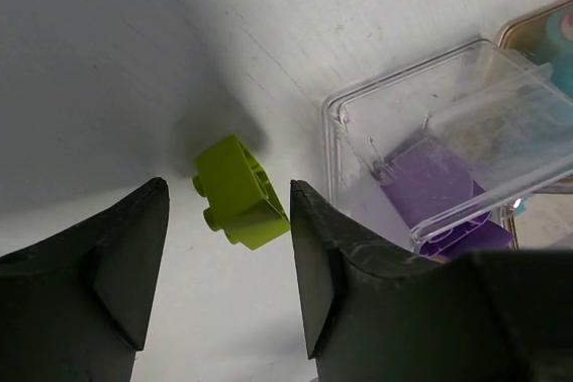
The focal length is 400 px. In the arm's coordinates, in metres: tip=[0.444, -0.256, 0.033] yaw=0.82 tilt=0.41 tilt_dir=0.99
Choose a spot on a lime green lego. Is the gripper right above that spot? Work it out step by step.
Lime green lego: pixel (240, 190)
Where the gripper would land: (227, 187)
Error right in the image ≈ 0.002 m
Error up in the image ≈ 0.008 m
Image right, in the arm's axes = (cos(yaw), sin(yaw)) = (cos(0.82), sin(0.82)) = (0.682, 0.731)
Image up, in the arm's axes = (-sin(yaw), cos(yaw)) = (-0.731, 0.682)
Move = error right · image right + error up · image up = 0.002 · (0.682, 0.731) + 0.008 · (-0.731, 0.682) = (-0.004, 0.007) m
Goal = tip + move = (0.444, -0.256) + (-0.004, 0.007) = (0.440, -0.249) m
Distance to move = √((-0.004)² + 0.007²) = 0.008 m
Lined up (within 0.02 m)? 0.008 < 0.02, so yes
